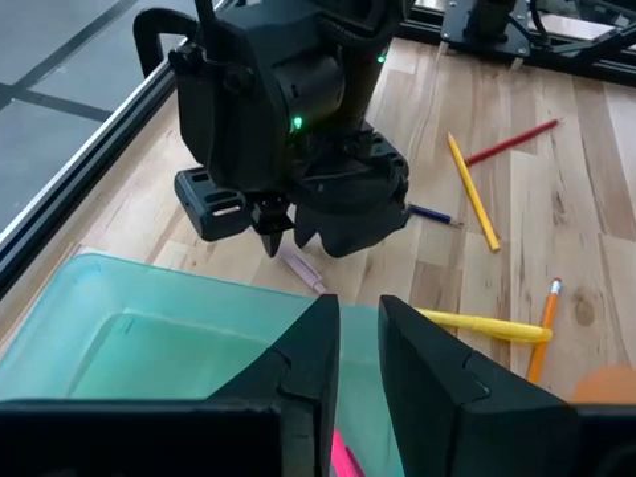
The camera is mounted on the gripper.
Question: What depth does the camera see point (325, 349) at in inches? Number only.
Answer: 2.9

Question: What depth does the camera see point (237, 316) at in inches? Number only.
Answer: 13.1

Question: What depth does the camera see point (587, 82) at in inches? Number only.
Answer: 23.8

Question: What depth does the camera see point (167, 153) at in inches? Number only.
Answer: 18.1

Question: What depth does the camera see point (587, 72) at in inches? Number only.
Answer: 23.9

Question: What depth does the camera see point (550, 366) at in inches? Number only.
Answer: 13.3

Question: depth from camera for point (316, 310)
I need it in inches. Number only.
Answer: 3.7

